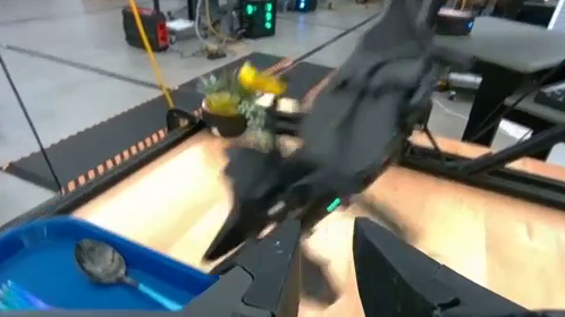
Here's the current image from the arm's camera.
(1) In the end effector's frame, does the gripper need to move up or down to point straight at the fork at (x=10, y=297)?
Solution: In the gripper frame, the vertical direction toward the fork at (x=10, y=297) is down.
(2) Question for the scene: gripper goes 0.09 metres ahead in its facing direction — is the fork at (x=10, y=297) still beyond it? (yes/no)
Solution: Yes
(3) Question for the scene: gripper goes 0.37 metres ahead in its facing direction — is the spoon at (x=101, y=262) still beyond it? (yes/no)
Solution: No
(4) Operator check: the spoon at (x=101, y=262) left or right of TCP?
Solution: Left, that's it.
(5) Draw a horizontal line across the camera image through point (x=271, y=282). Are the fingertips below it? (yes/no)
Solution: No.
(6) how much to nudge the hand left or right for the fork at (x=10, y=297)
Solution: Approximately 29.3 centimetres left.
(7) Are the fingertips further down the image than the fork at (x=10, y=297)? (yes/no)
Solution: No.
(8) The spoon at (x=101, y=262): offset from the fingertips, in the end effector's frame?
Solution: You'd move 22.8 centimetres left, 17.7 centimetres down and 25.4 centimetres forward.
